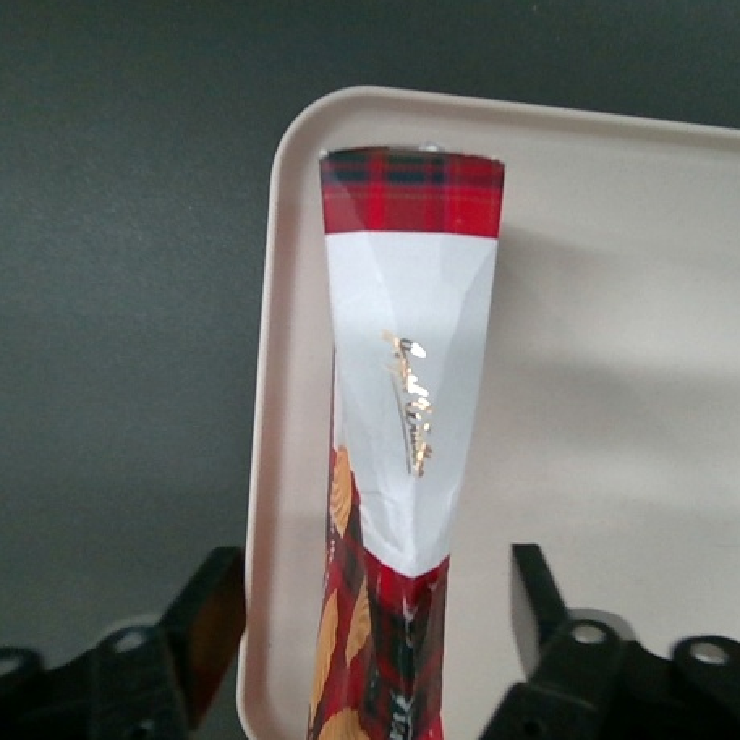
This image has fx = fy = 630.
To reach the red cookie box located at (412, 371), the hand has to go right.
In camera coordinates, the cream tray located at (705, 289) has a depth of 9.6in.
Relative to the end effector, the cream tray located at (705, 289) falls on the right.
